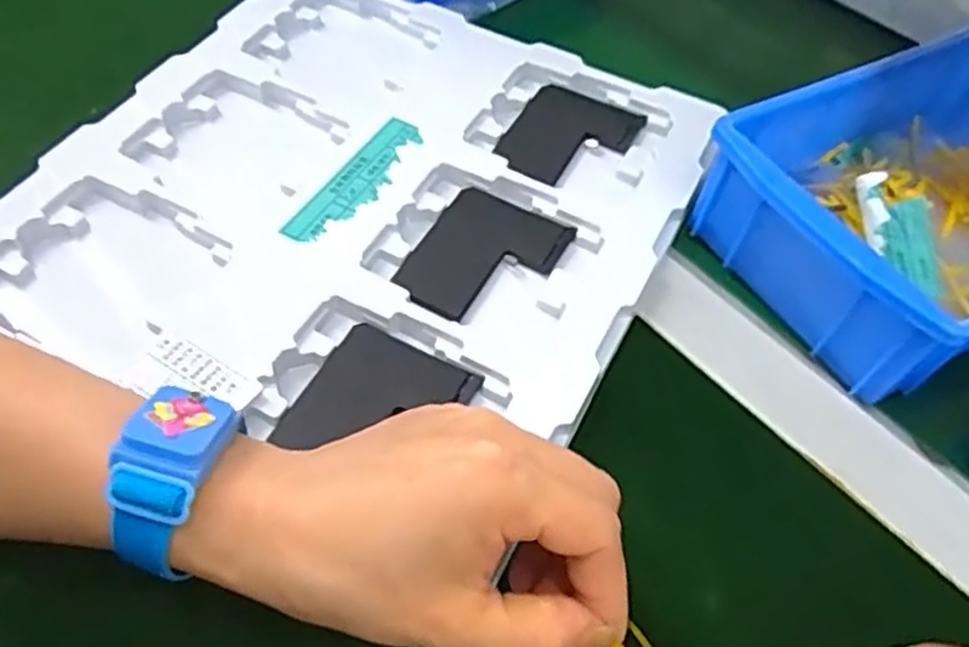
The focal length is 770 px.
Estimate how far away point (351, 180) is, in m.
0.373
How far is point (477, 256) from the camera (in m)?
0.357
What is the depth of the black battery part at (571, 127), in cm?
40.9
